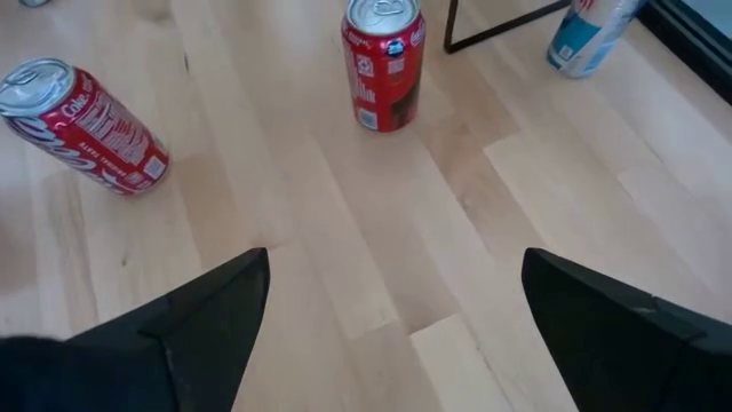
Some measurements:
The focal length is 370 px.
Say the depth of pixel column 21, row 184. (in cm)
37.0cm
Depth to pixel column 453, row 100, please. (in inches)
15.0in
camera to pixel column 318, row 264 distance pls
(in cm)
32.1cm
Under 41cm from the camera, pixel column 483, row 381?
Yes
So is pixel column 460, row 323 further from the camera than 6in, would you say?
Yes
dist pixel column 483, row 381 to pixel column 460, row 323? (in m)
0.044m
